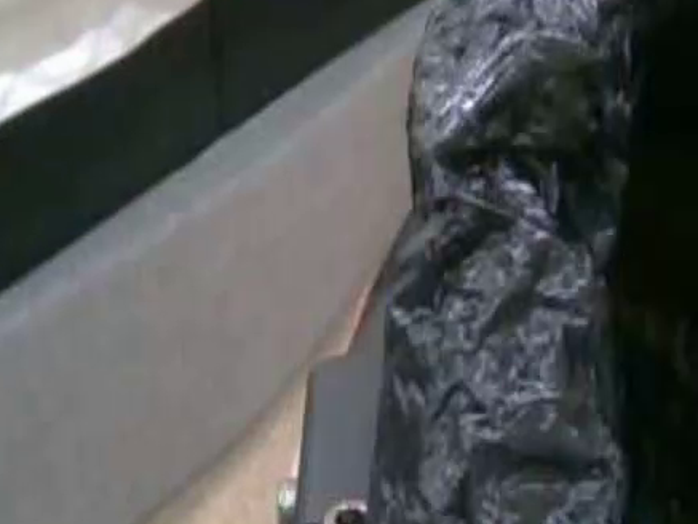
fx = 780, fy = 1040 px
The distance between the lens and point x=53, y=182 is 46.7cm.
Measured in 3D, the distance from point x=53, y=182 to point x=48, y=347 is 7.5cm.
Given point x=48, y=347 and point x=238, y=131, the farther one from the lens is point x=238, y=131.
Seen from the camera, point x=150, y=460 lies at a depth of 57.1cm.
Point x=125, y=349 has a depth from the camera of 52.8cm.
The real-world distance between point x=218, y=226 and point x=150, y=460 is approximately 13.9cm.
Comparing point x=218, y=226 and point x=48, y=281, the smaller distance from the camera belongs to point x=48, y=281.
